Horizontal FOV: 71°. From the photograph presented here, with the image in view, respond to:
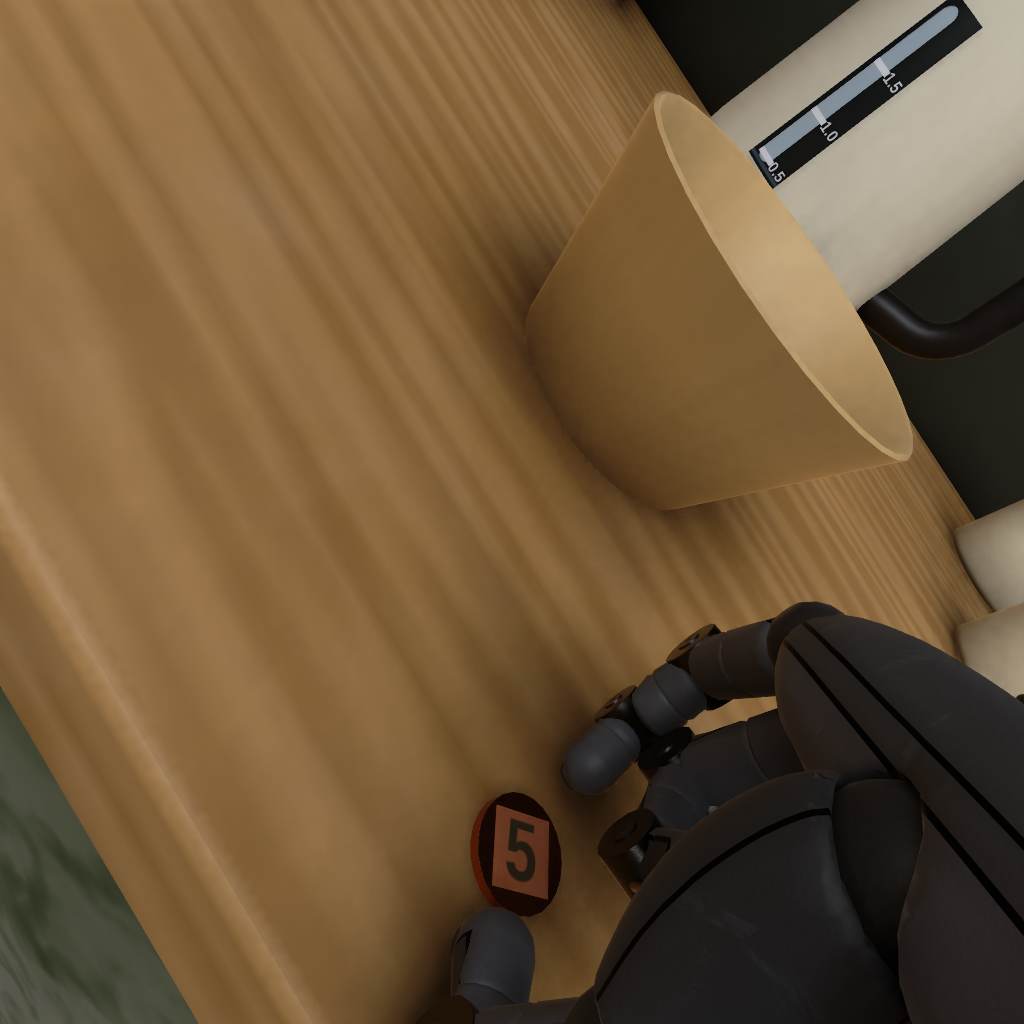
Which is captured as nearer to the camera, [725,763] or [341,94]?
[725,763]

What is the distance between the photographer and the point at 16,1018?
0.747 ft

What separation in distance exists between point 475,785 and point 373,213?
0.510 feet

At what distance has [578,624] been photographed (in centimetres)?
18.0

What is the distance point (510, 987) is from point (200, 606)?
0.075 meters

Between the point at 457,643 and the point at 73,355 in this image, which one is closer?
the point at 73,355

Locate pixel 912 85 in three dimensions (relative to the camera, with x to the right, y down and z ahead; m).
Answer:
(0.201, -0.214, 0.358)

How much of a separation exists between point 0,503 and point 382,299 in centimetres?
10.8

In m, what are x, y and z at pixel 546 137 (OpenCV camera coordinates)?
(0.016, -0.175, 0.333)

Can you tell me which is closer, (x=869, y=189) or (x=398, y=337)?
(x=398, y=337)

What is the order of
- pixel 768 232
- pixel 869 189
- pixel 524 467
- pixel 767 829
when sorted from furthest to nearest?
pixel 869 189, pixel 768 232, pixel 524 467, pixel 767 829

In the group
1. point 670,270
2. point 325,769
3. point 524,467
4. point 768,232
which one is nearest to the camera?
point 325,769

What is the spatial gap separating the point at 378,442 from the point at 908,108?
359 mm

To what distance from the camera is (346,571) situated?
0.138 metres

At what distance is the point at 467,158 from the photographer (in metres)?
0.263

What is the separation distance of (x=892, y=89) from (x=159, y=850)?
1.450 feet

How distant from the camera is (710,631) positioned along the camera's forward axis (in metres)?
0.150

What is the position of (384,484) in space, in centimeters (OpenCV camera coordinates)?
(-2.8, -0.6, 15.6)

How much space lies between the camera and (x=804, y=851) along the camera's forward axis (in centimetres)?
6.9

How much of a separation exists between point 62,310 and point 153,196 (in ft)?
0.133

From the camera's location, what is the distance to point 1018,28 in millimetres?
336

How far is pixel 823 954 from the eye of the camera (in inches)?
2.57

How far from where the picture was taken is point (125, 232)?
0.454 ft
